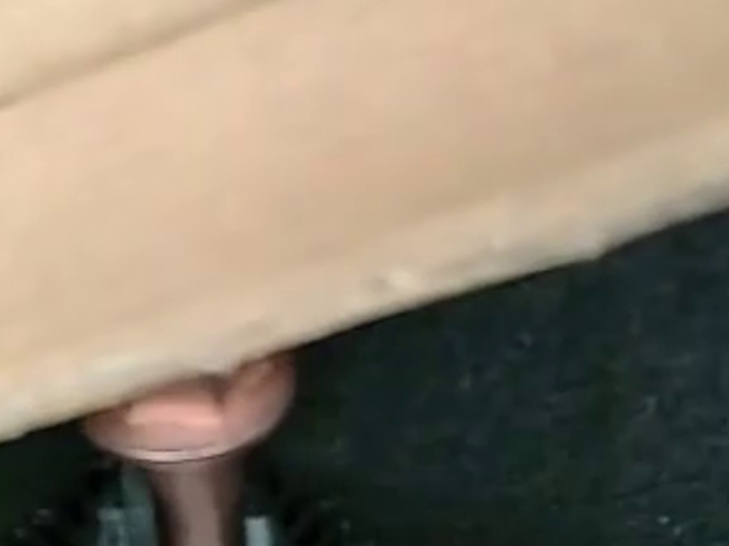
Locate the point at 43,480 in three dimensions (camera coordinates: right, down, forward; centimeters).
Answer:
(-3.6, 2.3, 12.4)

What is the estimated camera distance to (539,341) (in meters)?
0.112

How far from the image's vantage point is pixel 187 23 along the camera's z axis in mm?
96

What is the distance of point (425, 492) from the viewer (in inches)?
4.80

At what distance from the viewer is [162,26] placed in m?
0.096

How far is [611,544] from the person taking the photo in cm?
12.4

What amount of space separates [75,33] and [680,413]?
0.069 m

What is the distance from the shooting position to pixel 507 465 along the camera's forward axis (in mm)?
120

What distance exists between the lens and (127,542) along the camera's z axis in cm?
11.2

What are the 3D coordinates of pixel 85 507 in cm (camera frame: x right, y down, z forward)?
(-2.8, 2.3, 11.0)

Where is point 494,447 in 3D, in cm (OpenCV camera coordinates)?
(1.4, 1.8, 11.9)

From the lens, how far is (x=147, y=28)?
9.6 cm

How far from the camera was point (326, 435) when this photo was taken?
0.119 metres
